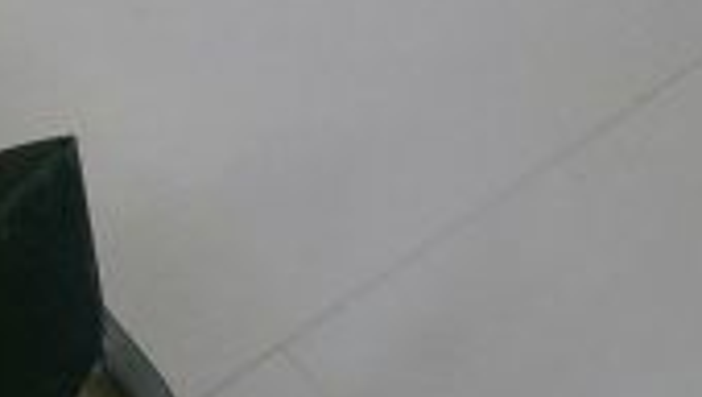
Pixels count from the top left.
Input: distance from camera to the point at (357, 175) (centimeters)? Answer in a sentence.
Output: The distance between the lens and the point at (357, 175) is 24.0 cm.
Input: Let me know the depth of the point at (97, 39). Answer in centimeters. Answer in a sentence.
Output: The estimated depth of the point at (97, 39) from the camera is 27.0 cm.
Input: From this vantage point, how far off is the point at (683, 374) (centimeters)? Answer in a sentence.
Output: The distance from the camera to the point at (683, 374) is 20.5 cm.
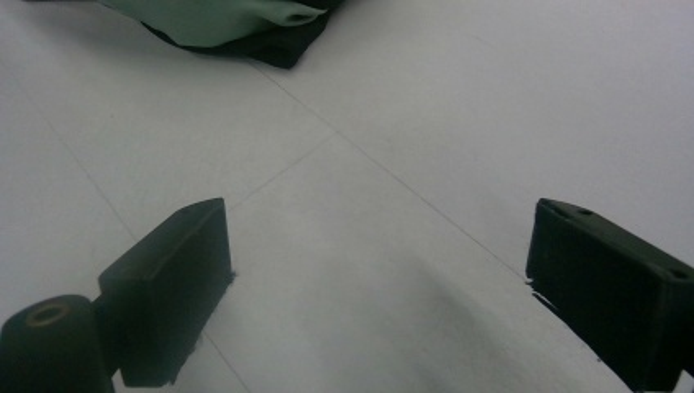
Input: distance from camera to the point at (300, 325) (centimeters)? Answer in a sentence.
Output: The distance between the lens and the point at (300, 325) is 12.3 cm.
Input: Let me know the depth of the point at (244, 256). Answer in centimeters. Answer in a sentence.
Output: The estimated depth of the point at (244, 256) from the camera is 13.6 cm.
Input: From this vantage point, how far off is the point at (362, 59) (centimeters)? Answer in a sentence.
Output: The distance from the camera to the point at (362, 59) is 20.0 cm.
